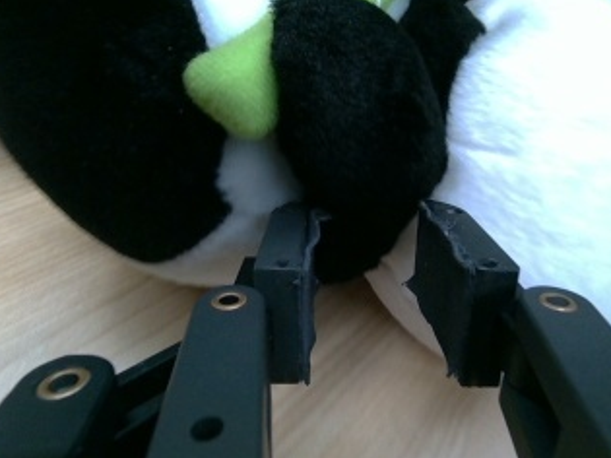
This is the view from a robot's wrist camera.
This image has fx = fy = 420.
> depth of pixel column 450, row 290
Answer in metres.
Roughly 0.083 metres
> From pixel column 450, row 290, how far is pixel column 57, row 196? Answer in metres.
Roughly 0.095 metres
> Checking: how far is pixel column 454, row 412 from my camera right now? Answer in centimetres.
Roughly 15.3 centimetres
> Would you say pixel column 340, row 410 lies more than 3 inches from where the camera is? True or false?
True
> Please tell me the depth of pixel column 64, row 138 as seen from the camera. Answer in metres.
Roughly 0.096 metres
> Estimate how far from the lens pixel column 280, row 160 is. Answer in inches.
Roughly 4.6 inches
